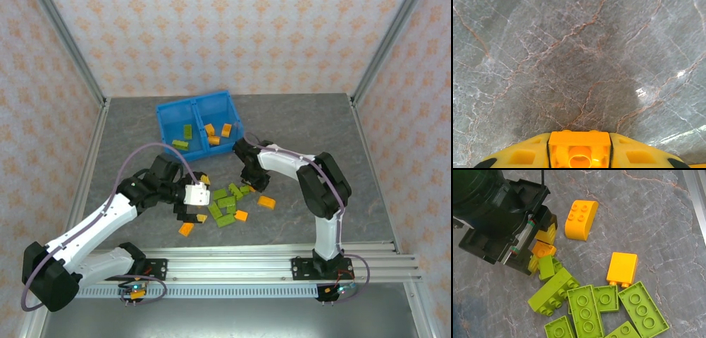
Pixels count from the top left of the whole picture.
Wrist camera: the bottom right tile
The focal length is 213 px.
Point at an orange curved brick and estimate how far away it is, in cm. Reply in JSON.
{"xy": [581, 212], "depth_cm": 30.4}
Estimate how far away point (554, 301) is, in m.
0.264
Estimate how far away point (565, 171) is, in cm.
36.5
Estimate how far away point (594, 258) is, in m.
0.295
